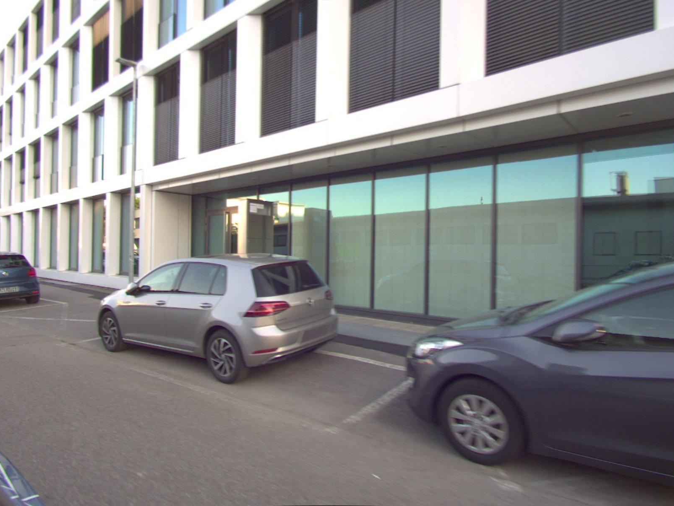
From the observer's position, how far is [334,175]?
9919mm

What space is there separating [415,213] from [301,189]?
59.4 feet

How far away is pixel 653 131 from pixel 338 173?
5.80 meters

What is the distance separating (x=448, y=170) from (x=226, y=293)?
607cm

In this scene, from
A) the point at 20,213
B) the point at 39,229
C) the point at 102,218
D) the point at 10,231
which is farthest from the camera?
the point at 10,231

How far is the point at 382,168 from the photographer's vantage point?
9.06 m

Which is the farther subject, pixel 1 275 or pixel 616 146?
pixel 1 275

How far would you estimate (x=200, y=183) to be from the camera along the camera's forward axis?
38.4 feet

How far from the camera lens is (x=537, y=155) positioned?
7.67m

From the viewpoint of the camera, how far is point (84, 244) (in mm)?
16535

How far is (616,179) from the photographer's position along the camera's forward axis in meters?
6.36

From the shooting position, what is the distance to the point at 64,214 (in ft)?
60.2

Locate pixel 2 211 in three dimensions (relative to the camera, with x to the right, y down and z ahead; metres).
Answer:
(-20.40, -2.45, 25.27)

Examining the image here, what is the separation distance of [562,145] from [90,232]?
16.8 meters

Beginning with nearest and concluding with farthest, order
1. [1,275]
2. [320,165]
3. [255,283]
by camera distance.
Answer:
[255,283] < [320,165] < [1,275]

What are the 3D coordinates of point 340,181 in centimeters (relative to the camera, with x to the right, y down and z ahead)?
(9, -179, 1083)

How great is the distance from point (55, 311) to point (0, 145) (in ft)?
80.1

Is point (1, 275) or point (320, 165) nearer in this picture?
point (320, 165)

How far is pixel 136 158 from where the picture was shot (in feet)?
43.7

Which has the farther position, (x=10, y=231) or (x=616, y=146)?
(x=10, y=231)

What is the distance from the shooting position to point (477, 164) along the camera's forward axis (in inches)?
340

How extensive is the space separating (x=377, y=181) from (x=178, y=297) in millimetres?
5028

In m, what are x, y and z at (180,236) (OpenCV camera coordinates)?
(-5.13, -0.52, 13.66)
